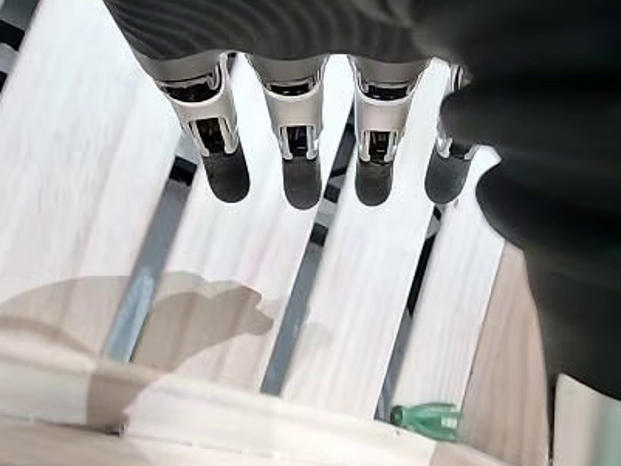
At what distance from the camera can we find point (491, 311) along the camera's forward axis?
0.300m

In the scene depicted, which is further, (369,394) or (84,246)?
(369,394)

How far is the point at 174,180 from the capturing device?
22.1cm

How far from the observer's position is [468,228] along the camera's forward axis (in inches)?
11.67

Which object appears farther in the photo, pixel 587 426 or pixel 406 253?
pixel 406 253

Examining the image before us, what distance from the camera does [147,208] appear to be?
215mm

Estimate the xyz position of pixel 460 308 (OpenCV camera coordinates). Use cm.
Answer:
(9.3, 4.7, 29.3)

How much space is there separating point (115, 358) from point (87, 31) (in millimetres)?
131

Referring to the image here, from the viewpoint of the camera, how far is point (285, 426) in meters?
0.220

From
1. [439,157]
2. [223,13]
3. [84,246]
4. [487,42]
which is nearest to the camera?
[487,42]

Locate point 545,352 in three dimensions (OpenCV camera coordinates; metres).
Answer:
(0.031, 0.016, 0.062)

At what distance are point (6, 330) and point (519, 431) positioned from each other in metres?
0.253

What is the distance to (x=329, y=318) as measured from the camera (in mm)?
255

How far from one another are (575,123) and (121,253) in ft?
0.635

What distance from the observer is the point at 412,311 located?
0.916ft

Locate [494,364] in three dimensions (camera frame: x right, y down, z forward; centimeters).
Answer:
(11.5, 8.2, 29.0)

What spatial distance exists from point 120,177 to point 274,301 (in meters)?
0.088

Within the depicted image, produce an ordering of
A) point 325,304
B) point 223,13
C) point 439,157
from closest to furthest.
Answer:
point 223,13 → point 439,157 → point 325,304

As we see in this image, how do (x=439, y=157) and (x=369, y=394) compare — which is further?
(x=369, y=394)

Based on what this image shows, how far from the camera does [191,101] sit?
0.426 ft

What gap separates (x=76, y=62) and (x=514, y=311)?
0.264 m

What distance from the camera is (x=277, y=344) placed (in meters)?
0.242

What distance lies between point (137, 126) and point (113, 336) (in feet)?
0.291
